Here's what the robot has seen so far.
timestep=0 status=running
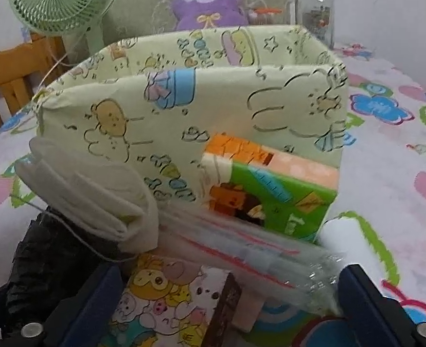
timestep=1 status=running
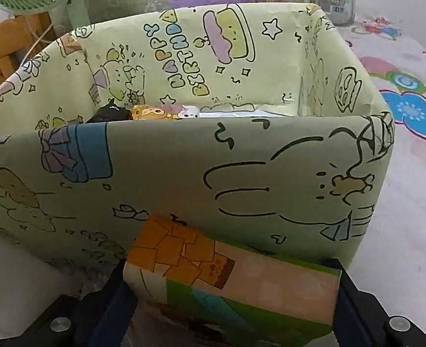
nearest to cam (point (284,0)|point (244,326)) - point (244,326)
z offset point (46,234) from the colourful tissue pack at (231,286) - 4.1 cm
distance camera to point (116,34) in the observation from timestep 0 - 66.4 cm
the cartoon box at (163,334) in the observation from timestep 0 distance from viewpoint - 11.3 cm
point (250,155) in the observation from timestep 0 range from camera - 15.6 cm
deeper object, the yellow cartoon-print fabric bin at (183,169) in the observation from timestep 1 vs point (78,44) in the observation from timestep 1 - point (78,44) in the observation from timestep 1
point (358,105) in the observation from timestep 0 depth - 33.2 cm
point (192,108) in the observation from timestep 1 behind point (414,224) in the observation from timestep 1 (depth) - 7.9 cm
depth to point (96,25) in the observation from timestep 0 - 53.3 cm
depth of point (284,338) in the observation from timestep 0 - 13.3 cm
